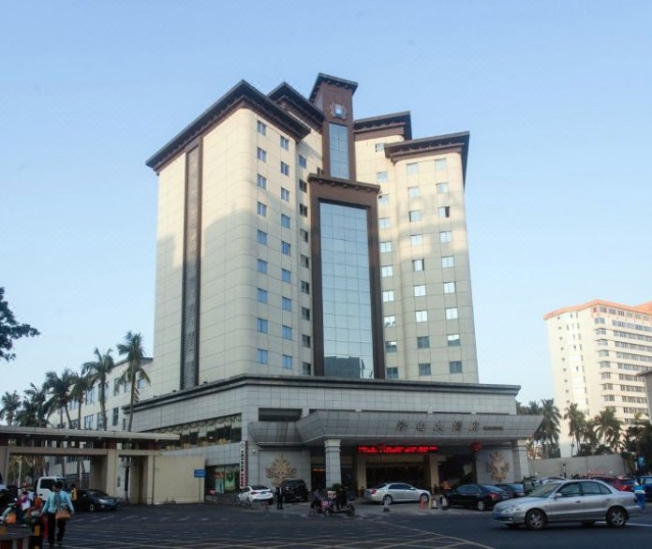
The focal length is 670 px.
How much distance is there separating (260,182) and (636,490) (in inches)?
1808

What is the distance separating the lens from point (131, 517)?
3778 cm

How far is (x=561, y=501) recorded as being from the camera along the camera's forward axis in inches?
902

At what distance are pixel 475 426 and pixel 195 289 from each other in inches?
1248

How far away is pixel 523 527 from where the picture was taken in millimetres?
23828

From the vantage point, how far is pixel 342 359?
74.6 meters

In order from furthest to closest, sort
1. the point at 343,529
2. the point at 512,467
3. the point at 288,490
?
1. the point at 512,467
2. the point at 288,490
3. the point at 343,529

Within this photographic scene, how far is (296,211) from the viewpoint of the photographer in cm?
7519

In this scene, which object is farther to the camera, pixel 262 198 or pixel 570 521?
pixel 262 198

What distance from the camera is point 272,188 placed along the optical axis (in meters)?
71.8

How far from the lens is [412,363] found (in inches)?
3098

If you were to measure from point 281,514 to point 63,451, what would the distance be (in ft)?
69.8

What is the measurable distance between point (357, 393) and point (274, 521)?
1223 inches

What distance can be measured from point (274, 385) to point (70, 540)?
37.1 meters

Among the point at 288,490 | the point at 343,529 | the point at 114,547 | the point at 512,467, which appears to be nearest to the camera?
the point at 114,547

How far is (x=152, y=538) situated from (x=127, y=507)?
3309 cm

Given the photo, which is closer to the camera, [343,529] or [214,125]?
[343,529]

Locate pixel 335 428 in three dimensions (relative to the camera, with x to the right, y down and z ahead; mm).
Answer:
(792, 12402, 54188)

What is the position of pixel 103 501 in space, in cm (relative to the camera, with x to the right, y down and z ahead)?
(-1504, 1536, 4553)

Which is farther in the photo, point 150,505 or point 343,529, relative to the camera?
point 150,505

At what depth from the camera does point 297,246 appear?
244ft

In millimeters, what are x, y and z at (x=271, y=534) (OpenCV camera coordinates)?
(-1937, 9188, 23797)

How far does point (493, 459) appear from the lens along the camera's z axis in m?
65.6
